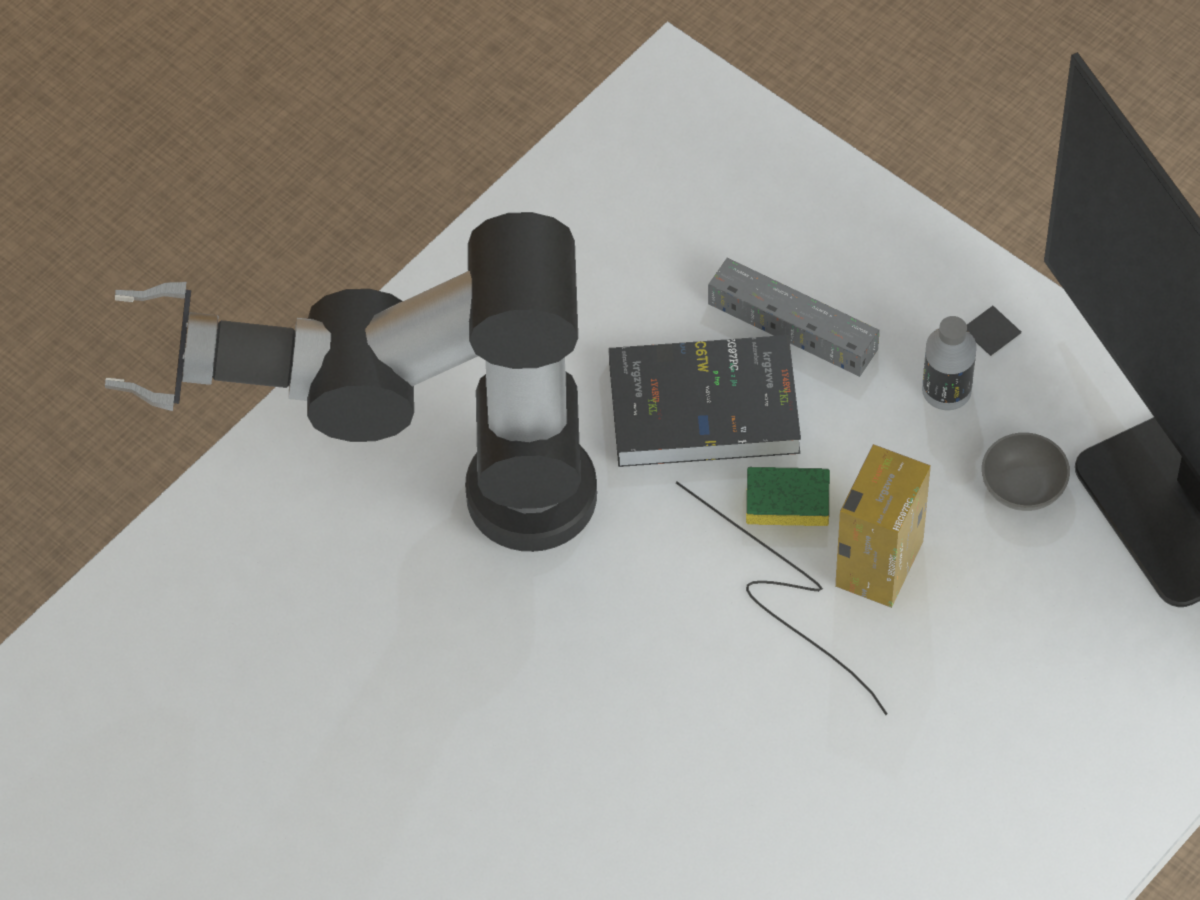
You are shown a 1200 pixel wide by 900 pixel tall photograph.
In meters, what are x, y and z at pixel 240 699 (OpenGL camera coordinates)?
(-0.383, -0.266, -4.300)

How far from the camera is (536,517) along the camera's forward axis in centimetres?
437.1

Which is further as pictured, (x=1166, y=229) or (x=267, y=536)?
(x=267, y=536)

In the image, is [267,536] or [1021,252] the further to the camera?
[1021,252]

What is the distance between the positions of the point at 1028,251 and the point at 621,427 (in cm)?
115.5

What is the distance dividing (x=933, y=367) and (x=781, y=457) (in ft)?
0.638

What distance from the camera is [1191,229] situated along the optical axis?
4058mm

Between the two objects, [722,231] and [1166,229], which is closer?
[1166,229]

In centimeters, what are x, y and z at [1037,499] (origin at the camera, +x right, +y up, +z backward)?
(47.7, -5.4, -440.8)

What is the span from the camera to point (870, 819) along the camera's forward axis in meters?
4.212

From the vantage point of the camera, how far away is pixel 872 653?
431.5 cm

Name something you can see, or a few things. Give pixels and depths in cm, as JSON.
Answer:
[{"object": "bowl", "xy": [1025, 471], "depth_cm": 442.7}, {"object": "tile", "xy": [992, 330], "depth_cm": 452.5}]

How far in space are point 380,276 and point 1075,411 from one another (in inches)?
49.91

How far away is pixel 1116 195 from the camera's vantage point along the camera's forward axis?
4202mm

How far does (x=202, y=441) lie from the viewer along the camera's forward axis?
5.286 metres

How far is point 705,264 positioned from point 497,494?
0.444 meters

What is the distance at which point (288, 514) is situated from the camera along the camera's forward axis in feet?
14.501

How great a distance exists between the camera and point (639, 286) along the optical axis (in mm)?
4570
